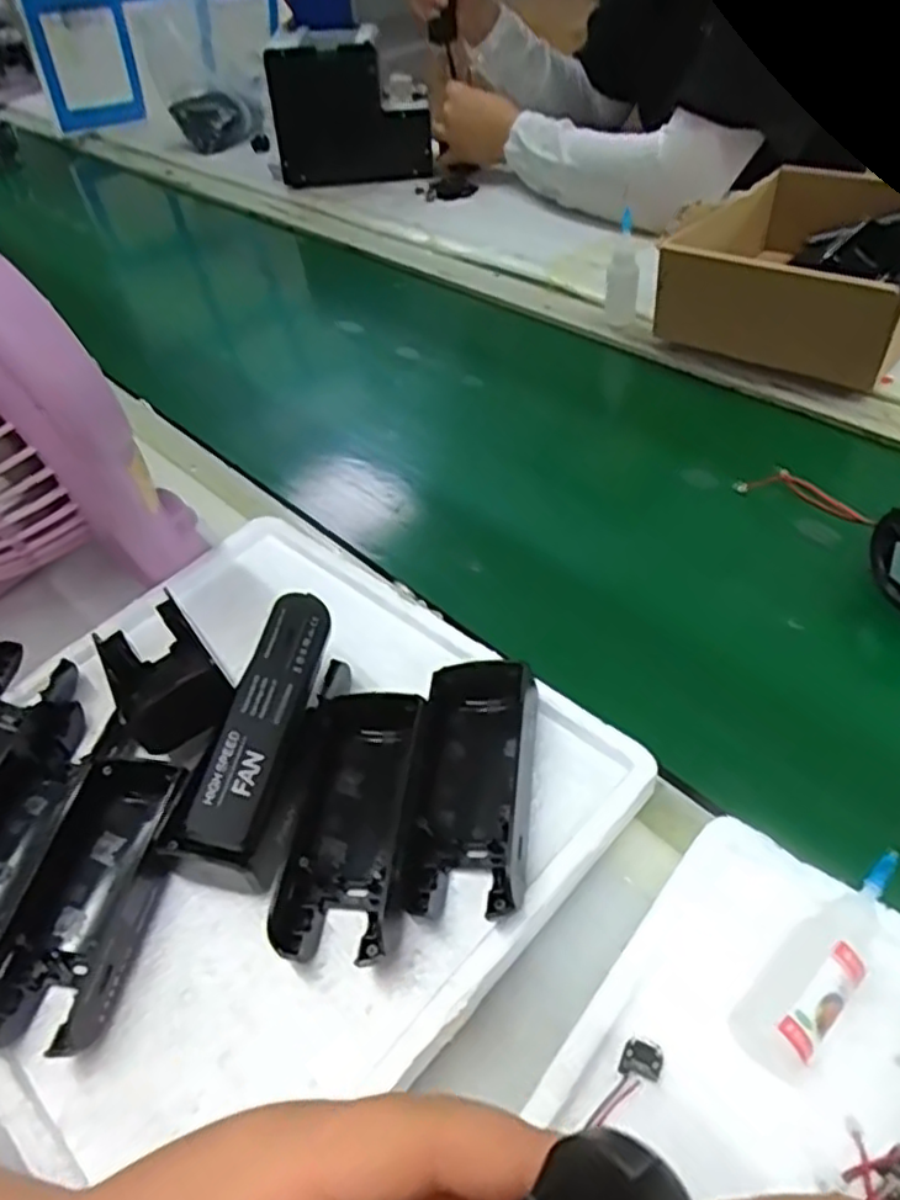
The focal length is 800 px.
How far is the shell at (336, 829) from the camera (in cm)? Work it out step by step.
Edges: (348, 695), (308, 962)
True size ≈ 11.0 cm
Size in the image = √((348 − 308)² + (962 − 695)²) = 270 px
Distance = focal length × true size / size in the image = 800 × 11.0 / 270 = 32.6 cm
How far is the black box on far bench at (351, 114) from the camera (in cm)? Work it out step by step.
Edges: (271, 112), (430, 112)
True size ≈ 19.2 cm
Size in the image = 430 − 271 = 159 px
Distance = focal length × true size / size in the image = 800 × 19.2 / 159 = 96.6 cm
